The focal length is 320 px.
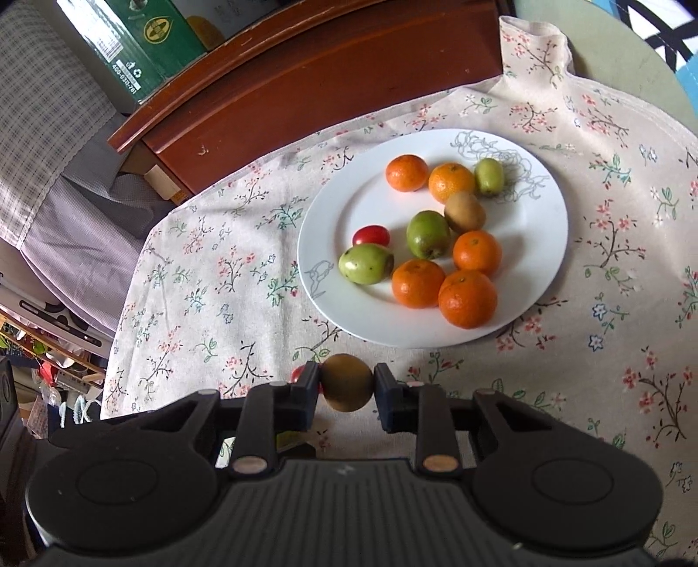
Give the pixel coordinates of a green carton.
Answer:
(131,44)

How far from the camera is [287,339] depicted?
0.236m

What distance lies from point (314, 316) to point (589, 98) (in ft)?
0.877

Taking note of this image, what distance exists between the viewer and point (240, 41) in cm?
22.3

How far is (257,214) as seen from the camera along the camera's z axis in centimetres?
32.5

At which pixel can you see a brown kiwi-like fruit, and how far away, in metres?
[347, 388], 0.129 metres

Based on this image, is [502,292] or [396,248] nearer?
[502,292]

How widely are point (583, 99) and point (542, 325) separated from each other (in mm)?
174

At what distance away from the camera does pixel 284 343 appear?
0.234 metres

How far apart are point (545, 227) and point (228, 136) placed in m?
0.336

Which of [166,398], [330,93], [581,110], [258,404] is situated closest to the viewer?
[258,404]

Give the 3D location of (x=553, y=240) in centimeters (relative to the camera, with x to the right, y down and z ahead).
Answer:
(13.3, -3.4, 17.3)

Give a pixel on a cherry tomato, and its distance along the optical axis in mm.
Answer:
(371,235), 226 mm

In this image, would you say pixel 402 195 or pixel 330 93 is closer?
pixel 402 195

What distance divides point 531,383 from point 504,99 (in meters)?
0.280

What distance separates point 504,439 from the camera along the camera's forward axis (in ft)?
0.202

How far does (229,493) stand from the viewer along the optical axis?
0.047 metres

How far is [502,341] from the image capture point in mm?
168

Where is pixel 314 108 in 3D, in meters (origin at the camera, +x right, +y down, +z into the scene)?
(-0.032, -0.202, 0.312)

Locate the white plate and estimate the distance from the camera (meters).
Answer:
(545, 244), 0.175 meters

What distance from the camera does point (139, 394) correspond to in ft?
0.925
